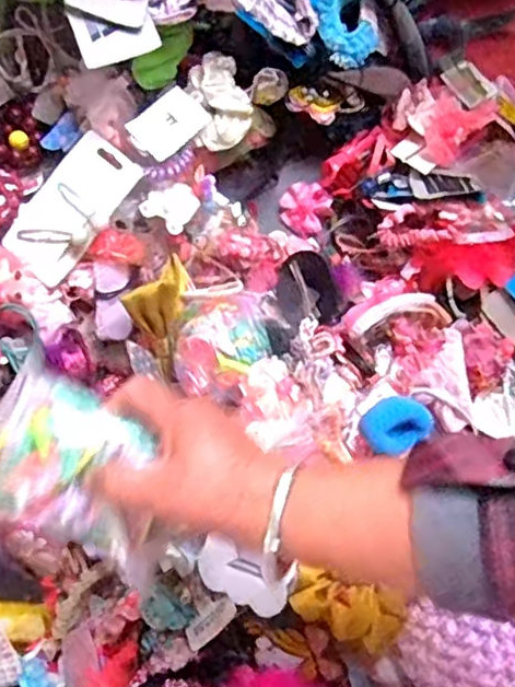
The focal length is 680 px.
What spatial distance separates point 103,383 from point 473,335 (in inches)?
12.34

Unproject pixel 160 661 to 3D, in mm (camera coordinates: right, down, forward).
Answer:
(-71, 231, 507)

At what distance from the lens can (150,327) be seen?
554mm

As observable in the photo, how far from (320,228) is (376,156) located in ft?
0.276

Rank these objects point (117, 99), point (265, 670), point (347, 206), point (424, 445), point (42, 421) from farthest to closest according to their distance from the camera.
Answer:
point (347, 206)
point (117, 99)
point (265, 670)
point (42, 421)
point (424, 445)

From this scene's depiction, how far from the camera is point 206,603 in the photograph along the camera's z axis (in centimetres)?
52.1

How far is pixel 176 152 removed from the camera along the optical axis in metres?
0.584

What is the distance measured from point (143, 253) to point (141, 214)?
0.132 ft

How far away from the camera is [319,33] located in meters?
0.598

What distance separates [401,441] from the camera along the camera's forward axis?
1.702 feet

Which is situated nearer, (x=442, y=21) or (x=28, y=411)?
(x=28, y=411)

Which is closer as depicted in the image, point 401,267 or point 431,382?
point 431,382

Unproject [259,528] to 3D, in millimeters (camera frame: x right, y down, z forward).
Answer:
(1, 94, 352)

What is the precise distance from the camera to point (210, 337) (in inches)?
20.21

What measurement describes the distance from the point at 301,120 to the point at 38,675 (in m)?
0.525

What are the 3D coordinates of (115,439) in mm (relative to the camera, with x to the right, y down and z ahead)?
(-82, 55, 390)

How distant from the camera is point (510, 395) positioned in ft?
1.881

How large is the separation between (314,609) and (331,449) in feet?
0.362

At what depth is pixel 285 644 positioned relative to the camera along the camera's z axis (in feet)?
1.657

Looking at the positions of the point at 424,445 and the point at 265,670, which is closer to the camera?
the point at 424,445

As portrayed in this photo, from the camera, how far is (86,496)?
388 mm

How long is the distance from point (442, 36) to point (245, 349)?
1.401 feet

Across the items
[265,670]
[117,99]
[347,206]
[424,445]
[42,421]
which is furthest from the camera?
[347,206]
